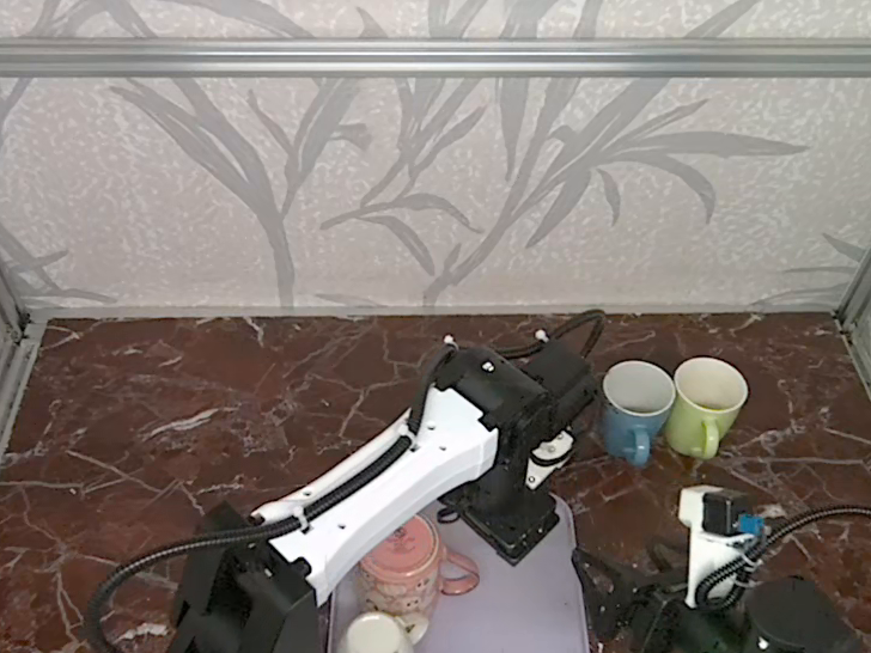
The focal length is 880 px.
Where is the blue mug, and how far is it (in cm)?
(639, 391), 102.7 cm
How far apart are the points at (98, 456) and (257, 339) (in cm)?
26.7
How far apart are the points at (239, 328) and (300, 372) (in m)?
0.120
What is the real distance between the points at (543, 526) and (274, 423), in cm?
44.0
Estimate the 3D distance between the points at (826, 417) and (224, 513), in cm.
87.2
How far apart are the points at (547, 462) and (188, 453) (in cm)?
50.7
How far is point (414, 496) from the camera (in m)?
0.609
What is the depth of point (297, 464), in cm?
108.4
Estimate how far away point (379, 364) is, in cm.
119.0
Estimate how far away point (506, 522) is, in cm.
78.3
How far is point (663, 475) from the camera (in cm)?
107.6
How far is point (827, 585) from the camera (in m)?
0.978
